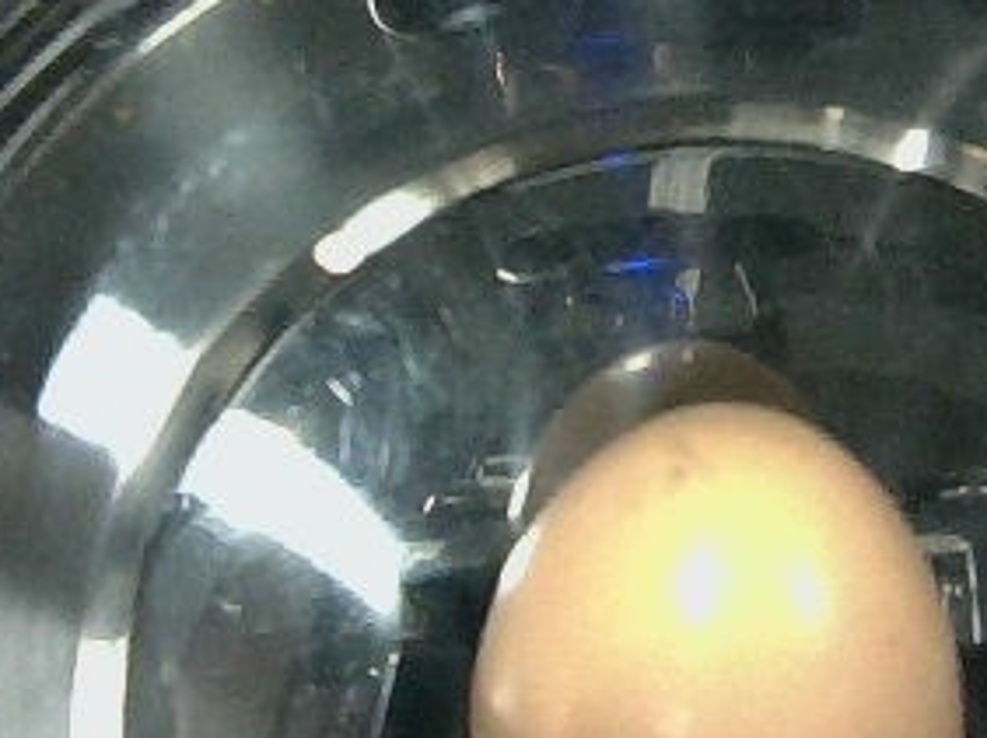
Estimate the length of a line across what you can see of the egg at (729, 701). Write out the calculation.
True size ≈ 3.9 cm
Edge pixels: (474, 701), (960, 701)
Apparent size = 960 - 474 = 486 px
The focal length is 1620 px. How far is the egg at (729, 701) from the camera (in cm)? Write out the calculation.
Distance = focal length × true size / apparent size = 1620 × 3.9 / 486 = 13.0 cm
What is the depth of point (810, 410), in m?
0.166
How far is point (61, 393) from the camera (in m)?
0.161
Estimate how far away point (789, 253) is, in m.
0.167
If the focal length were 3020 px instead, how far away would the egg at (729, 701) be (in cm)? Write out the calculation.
Distance = focal length × true size / apparent size = 3020 × 3.9 / 486 = 24.2 cm
